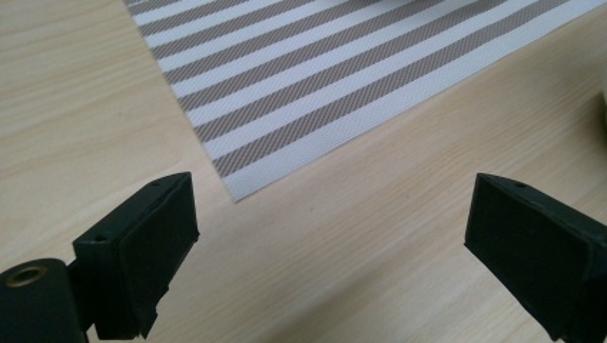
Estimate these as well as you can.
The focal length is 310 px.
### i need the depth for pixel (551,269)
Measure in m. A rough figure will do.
0.07 m

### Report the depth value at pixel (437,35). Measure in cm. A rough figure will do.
21 cm

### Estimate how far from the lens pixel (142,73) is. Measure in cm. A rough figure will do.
18 cm

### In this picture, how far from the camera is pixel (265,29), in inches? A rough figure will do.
8 in

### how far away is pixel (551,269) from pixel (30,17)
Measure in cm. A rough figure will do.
29 cm

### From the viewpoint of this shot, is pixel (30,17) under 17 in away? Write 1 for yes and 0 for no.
1

